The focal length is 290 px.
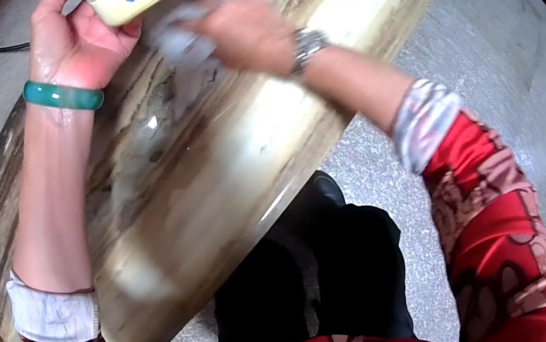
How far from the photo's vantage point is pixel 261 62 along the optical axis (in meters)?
0.262

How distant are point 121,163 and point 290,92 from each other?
0.209 metres

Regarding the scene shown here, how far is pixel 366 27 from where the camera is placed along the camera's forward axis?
31.4 centimetres

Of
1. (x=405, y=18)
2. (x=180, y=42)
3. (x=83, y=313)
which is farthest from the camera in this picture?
(x=405, y=18)

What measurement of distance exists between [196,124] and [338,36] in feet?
0.646

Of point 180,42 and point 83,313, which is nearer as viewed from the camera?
point 83,313

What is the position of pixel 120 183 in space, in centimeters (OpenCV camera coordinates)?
(-17.4, 1.5, 29.8)

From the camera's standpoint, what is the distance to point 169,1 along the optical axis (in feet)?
0.873

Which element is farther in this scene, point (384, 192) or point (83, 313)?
point (384, 192)

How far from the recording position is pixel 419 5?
1.047ft

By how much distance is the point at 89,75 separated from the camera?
6.21 inches

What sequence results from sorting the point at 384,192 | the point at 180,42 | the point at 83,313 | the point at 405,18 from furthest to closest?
the point at 384,192, the point at 405,18, the point at 180,42, the point at 83,313

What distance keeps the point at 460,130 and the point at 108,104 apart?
364mm

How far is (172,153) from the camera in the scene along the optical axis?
30.4 cm

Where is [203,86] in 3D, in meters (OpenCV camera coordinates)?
(-0.076, -0.093, 0.301)

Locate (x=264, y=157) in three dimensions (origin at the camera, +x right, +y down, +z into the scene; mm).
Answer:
(-10, -14, 306)

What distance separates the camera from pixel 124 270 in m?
0.292

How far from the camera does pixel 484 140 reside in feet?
0.593

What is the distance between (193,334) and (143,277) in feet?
1.831

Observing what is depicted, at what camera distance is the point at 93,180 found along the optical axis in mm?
294

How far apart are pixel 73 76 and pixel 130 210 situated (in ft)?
0.623

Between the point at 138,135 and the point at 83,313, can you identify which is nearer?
the point at 83,313

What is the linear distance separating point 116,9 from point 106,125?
0.201 m
